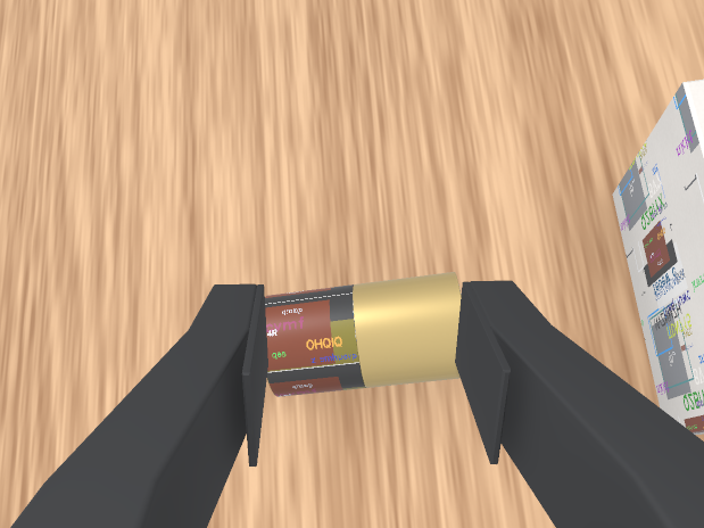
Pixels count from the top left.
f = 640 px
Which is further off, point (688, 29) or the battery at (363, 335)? That's point (688, 29).
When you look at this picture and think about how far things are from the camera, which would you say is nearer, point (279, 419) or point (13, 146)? Going with point (279, 419).
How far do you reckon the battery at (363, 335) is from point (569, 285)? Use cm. Close to 7.7 centimeters.
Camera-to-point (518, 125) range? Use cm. Depth: 24.0 centimeters.
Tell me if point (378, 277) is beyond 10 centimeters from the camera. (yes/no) Yes
